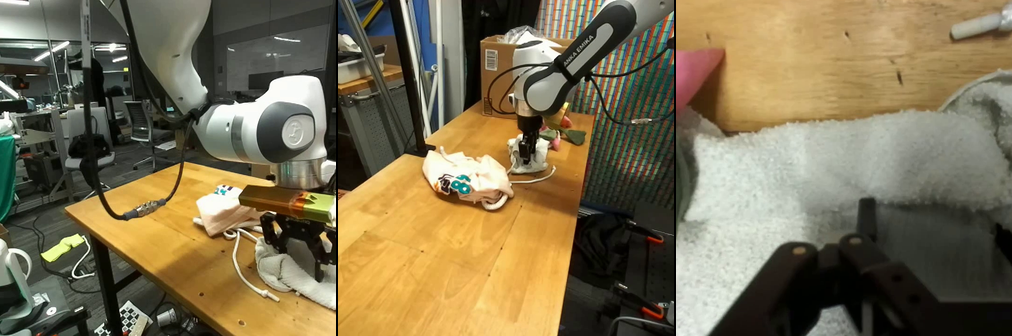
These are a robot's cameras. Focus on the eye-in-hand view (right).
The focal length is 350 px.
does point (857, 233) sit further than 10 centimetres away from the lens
yes
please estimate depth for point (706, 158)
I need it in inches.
5.9 inches
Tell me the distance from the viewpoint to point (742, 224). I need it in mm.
169 millimetres
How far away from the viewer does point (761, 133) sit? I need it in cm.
15.8 centimetres
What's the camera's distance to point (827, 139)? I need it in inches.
5.9 inches
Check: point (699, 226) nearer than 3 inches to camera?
no
